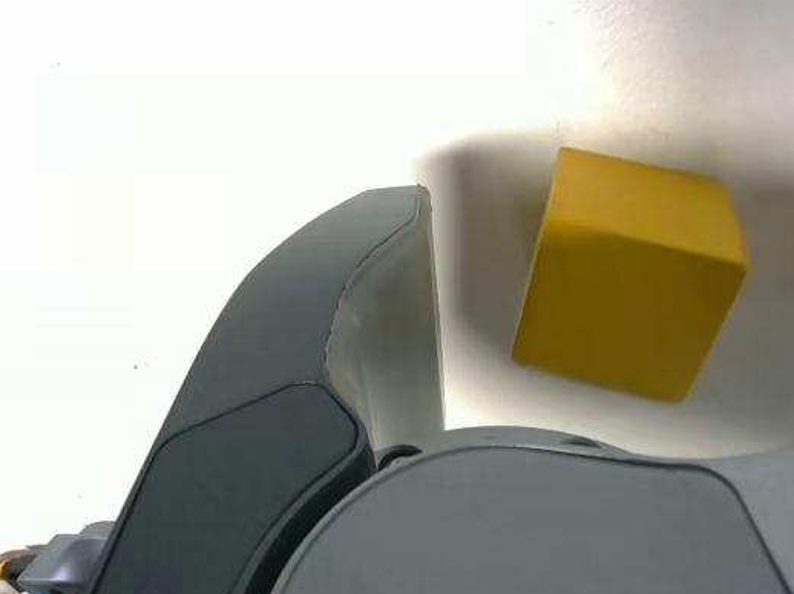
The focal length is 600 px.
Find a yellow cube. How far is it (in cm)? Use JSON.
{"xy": [639, 262], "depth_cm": 11.3}
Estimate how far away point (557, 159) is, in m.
0.149
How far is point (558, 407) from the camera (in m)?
0.198
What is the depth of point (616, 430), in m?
0.196
